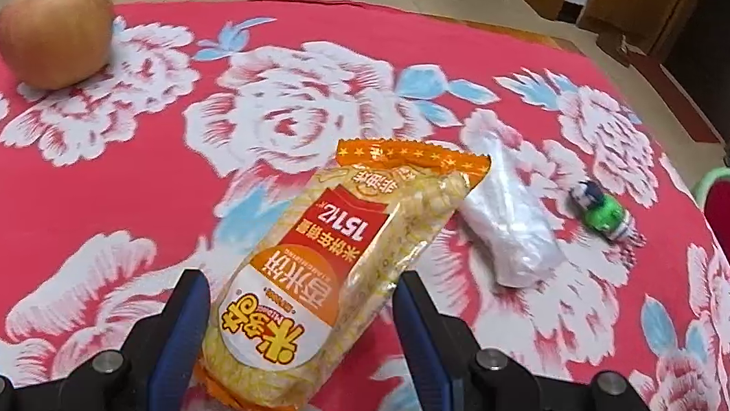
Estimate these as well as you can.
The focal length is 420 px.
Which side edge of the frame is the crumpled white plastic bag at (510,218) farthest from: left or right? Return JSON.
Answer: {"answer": "left"}
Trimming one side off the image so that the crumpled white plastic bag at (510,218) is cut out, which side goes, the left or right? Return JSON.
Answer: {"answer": "right"}
